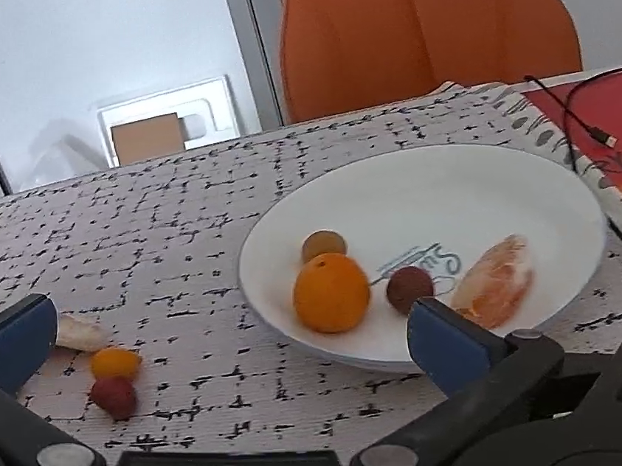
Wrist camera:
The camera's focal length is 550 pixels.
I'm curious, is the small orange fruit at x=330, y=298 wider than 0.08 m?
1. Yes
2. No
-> 2
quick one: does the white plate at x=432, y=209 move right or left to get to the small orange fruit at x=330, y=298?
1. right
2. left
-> 2
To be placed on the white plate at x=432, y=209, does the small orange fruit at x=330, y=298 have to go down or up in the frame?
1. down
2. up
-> 2
